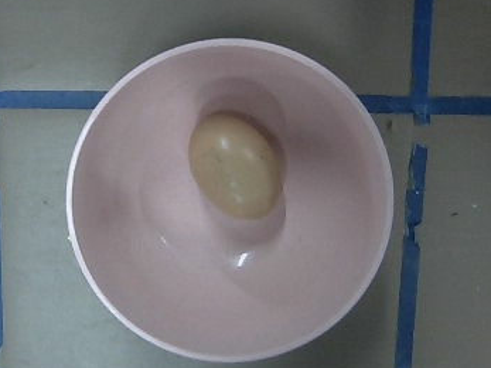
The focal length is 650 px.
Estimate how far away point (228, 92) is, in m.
0.34
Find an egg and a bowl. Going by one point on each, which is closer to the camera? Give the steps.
Egg: pixel (235, 162), depth ~ 32.1 cm
Bowl: pixel (212, 285), depth ~ 35.5 cm
Comparison: 32.1 < 35.5
Closer: egg
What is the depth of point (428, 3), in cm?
34.6
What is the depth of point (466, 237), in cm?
36.6
